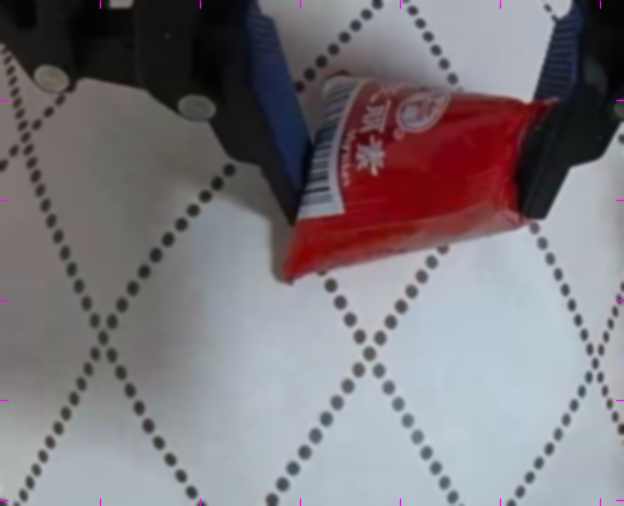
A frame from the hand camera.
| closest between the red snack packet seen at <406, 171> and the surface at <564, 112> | surface at <564, 112> |
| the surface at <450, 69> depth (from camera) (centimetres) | 15.4 |
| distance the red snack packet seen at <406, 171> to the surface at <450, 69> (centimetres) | 7.0 |
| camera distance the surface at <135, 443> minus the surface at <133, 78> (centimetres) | 4.5 |
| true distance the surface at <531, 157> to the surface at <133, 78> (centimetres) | 7.8 |
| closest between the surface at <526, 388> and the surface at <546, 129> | surface at <546, 129> |
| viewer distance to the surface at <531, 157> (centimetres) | 9.5 |
